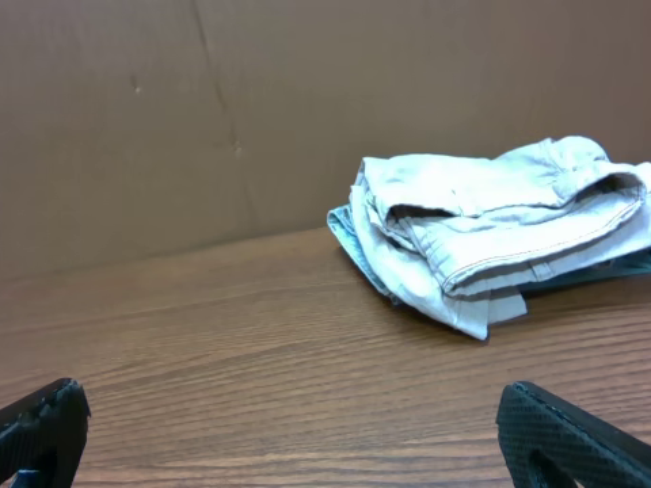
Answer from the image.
The range from the camera to the cardboard wall located at column 269, row 109 is fifty-seven centimetres.
The surface at column 511, row 52 is at a depth of fifty-five centimetres.
The real-world distance between the surface at column 296, row 361 and the cardboard wall located at column 269, row 109 is approximately thirty-three centimetres.
The surface at column 172, row 23 appears at a camera distance of fifty-one centimetres.
The surface at column 61, row 439 has a depth from the camera of eight centimetres.
The surface at column 475, row 212 lies at roughly forty centimetres from the camera.
In this image, the depth of the surface at column 648, row 213 is roughly thirty-seven centimetres.
